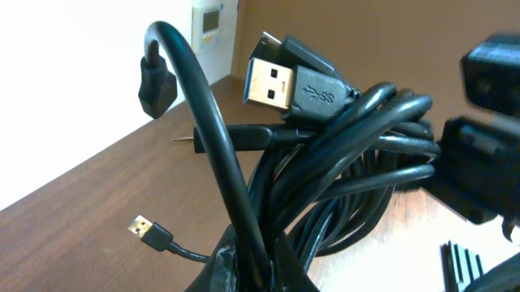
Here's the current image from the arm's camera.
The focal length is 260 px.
will need to grip the large USB plug at x=276, y=81, how wide is it
(Unit: mm) Leave out the unit. Answer: 21
